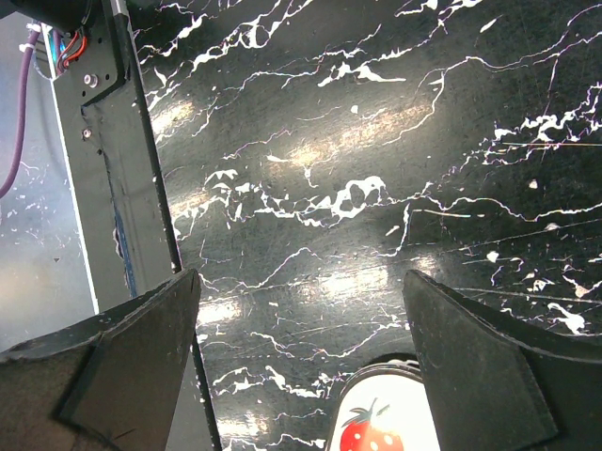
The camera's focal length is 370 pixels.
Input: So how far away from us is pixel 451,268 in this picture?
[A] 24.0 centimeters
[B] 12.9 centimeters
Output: [A]
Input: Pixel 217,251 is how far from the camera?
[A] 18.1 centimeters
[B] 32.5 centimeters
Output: [B]
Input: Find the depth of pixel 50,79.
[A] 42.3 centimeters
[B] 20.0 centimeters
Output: [A]
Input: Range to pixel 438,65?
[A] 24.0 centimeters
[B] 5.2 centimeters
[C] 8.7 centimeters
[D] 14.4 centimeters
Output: [A]
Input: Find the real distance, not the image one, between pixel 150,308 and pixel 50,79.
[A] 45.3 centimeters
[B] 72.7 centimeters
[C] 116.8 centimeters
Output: [A]
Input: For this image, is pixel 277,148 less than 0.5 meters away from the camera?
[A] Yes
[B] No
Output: [A]
